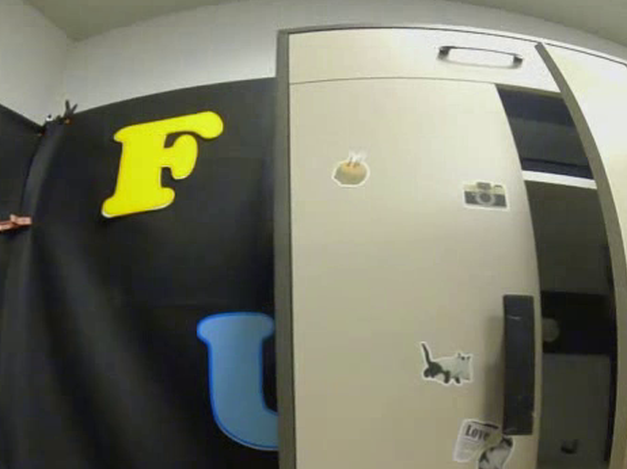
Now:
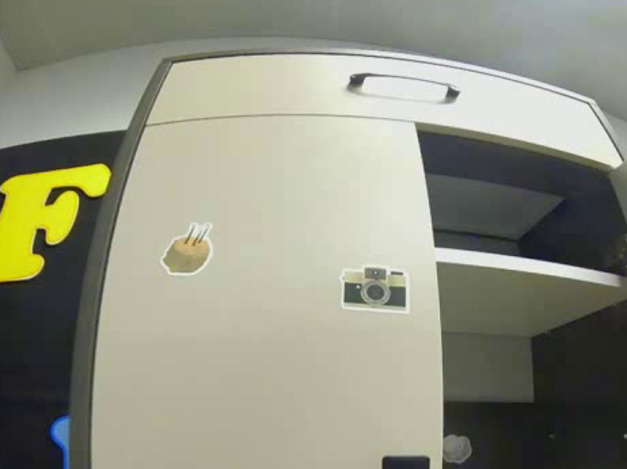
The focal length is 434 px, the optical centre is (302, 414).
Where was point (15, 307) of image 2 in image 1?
[147, 232]
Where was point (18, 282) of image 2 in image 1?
[152, 211]
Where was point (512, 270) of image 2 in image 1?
[581, 187]
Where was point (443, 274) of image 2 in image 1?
[530, 188]
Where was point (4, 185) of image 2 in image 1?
[118, 134]
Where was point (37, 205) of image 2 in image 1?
[156, 148]
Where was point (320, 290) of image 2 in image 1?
[448, 197]
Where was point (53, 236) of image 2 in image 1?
[179, 172]
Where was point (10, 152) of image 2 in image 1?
[109, 108]
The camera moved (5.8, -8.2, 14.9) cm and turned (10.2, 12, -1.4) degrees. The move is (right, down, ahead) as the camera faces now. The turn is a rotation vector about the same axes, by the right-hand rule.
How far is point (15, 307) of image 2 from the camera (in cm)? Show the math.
Match in image 1: (147, 232)
Lens distortion: too large to triangulate
Depth by eye ≈ 72.3 cm
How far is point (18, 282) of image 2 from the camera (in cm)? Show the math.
Match in image 1: (152, 211)
Lens distortion: too large to triangulate
Depth by eye ≈ 72.6 cm
